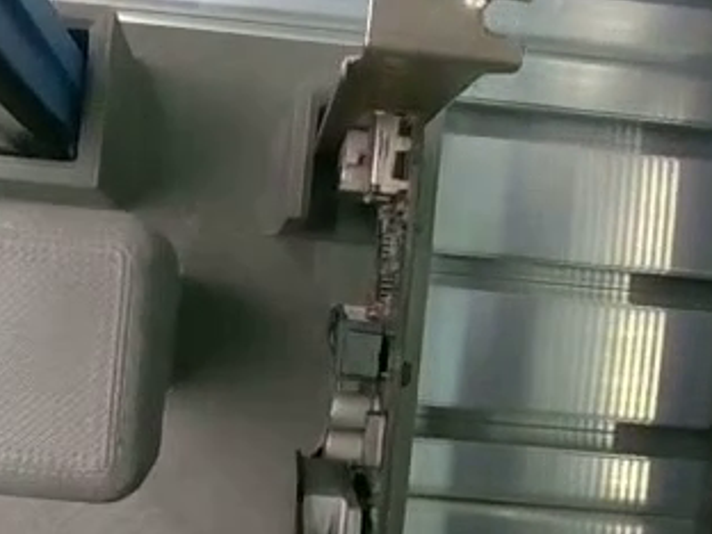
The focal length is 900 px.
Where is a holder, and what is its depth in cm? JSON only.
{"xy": [290, 165], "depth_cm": 18.8}
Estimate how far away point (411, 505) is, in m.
0.236
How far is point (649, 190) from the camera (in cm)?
23.7
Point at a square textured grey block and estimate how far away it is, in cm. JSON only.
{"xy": [17, 345], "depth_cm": 8.7}
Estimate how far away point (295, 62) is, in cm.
22.8
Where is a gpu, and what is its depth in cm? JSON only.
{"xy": [361, 434], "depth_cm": 15.8}
